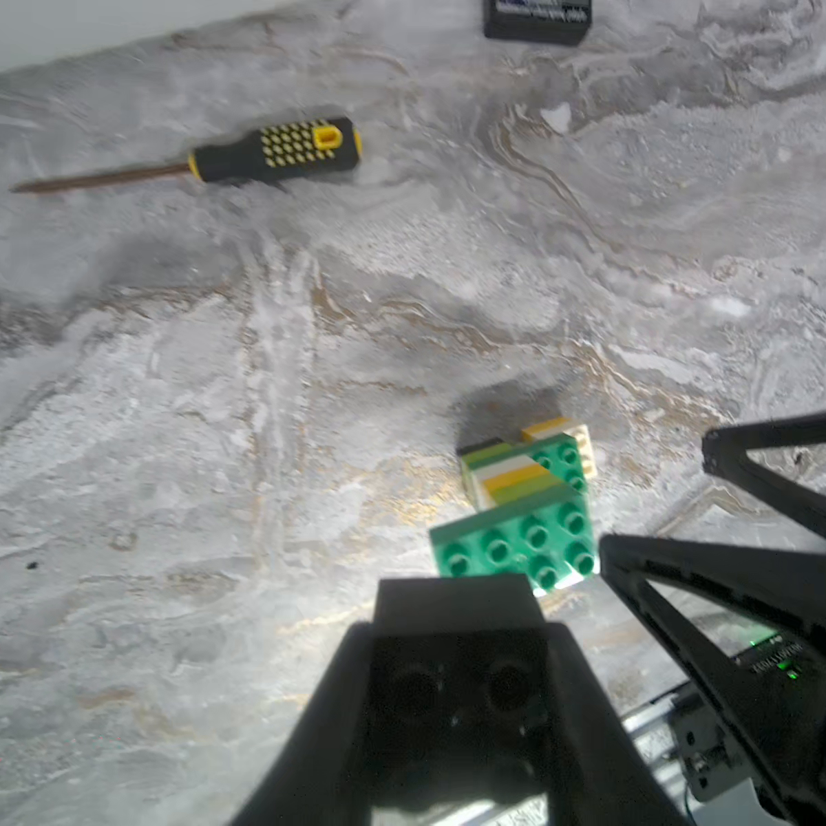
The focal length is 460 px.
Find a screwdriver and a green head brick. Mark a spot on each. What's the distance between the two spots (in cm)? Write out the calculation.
Screwdriver: pixel (305, 147), depth ≈ 25.7 cm
Green head brick: pixel (530, 537), depth ≈ 18.1 cm
Difference in the image plane ≈ 21.4 cm
Depth difference = 25.7 - 18.1 = 7.6 cm
Distance = √(difference in the image plane² + depth difference²) = √(21.4² + 7.6²) = 22.7 cm
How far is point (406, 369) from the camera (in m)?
0.300
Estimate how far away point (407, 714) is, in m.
0.075
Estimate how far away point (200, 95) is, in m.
0.269
